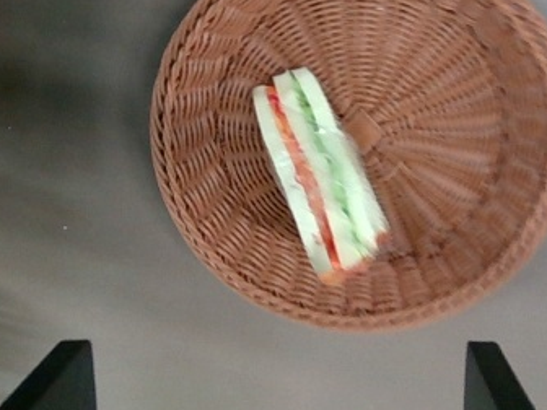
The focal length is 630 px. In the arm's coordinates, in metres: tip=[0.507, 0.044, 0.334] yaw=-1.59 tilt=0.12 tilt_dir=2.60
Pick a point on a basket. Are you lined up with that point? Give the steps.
Basket: at (489, 59)
Spot straight below the gripper: (335, 116)
Gap right in the image ~ 0.109 m
Gap up in the image ~ 0.033 m
Image right, in the arm's axes = (cos(yaw), sin(yaw)) = (cos(-1.59), sin(-1.59)) = (-0.019, -1.000)
Image up, in the arm's axes = (-sin(yaw), cos(yaw)) = (1.000, -0.019)
Move = gap right * image right + gap up * image up = 0.109 * (-0.019, -1.000) + 0.033 * (1.000, -0.019) = (0.031, -0.110) m
Target = tip + move = (0.507, 0.044) + (0.031, -0.110) = (0.538, -0.066) m
Distance to move = sqrt(0.031**2 + (-0.110)**2) = 0.114 m
Lined up (within 0.02 m)? 0.114 >= 0.02, so no
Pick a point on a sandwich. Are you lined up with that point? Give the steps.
Sandwich: at (319, 173)
Spot straight below the gripper: (335, 116)
Gap right in the image ~ -0.008 m
Gap up in the image ~ -0.031 m
Image right, in the arm's axes = (cos(yaw), sin(yaw)) = (cos(-1.59), sin(-1.59)) = (-0.019, -1.000)
Image up, in the arm's axes = (-sin(yaw), cos(yaw)) = (1.000, -0.019)
Move = gap right * image right + gap up * image up = -0.008 * (-0.019, -1.000) + (-0.031) * (1.000, -0.019) = (-0.031, 0.009) m
Target = tip + move = (0.507, 0.044) + (-0.031, 0.009) = (0.476, 0.053) m
Distance to move = sqrt((-0.031)**2 + 0.009**2) = 0.032 m
Lined up (within 0.02 m)? 0.032 >= 0.02, so no
